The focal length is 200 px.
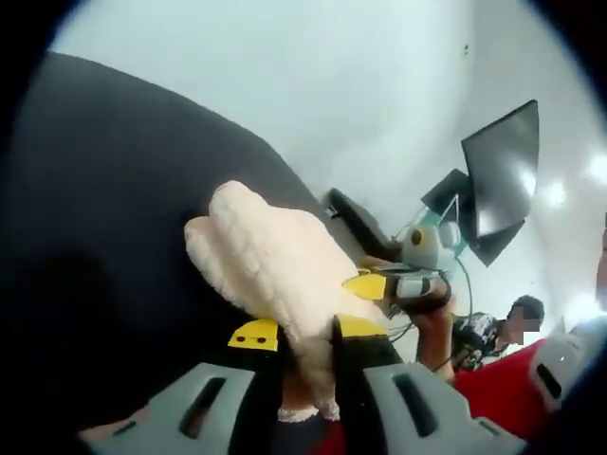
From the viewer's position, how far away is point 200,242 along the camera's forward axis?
4.99 inches

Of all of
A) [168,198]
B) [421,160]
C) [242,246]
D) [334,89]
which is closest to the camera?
[242,246]

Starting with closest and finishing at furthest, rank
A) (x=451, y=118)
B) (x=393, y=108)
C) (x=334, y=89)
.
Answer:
1. (x=334, y=89)
2. (x=393, y=108)
3. (x=451, y=118)

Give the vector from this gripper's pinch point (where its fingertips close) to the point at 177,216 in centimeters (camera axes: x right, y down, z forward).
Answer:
(-11.5, -6.0, 2.8)

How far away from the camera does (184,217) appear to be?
15.9 cm

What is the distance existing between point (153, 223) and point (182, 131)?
0.725 ft

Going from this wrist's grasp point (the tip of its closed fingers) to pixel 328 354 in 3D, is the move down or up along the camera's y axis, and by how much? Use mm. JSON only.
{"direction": "down", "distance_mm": 21}

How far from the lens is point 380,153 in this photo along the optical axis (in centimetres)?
99.6

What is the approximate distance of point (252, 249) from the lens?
11.5cm

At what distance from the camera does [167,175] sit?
16.9 cm

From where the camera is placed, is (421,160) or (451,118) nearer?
(451,118)

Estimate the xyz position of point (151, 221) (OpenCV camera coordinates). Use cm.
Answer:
(-12.5, -0.4, 12.3)

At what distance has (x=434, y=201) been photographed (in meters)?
0.59

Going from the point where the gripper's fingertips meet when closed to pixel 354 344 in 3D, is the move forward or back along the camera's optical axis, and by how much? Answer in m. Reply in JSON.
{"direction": "back", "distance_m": 0.046}

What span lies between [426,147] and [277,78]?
3.676ft

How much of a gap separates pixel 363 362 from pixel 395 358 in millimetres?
14

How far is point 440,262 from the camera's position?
0.725 ft

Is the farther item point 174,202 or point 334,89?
point 334,89

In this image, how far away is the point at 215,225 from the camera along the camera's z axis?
12.6 cm

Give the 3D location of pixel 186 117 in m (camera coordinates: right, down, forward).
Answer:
(-0.247, -0.221, 0.304)

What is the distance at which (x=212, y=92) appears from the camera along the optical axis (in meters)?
0.42

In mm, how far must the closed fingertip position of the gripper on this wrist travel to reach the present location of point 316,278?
19

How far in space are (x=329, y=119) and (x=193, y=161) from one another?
61.5 centimetres

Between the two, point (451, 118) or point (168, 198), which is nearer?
point (168, 198)

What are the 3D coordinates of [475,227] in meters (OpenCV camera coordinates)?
(0.424, 0.003, 0.380)

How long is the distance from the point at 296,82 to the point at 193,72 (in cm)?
32.1

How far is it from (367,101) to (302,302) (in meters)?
0.82
